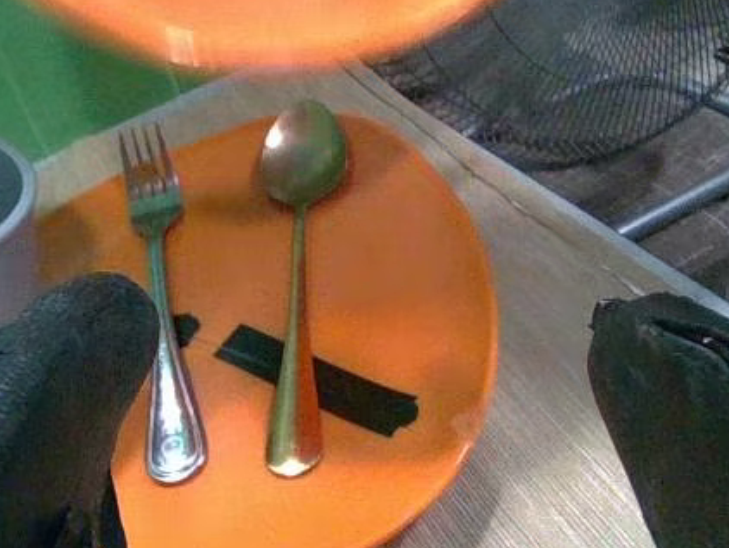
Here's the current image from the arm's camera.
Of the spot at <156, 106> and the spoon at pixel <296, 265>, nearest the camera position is the spoon at pixel <296, 265>.
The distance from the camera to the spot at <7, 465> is 6 cm.
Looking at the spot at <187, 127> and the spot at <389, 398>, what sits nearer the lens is the spot at <389, 398>.
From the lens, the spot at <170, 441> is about 23 cm away.
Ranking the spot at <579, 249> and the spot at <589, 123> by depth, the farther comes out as the spot at <589, 123>.
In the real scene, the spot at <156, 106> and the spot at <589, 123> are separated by 44 cm, point to point.
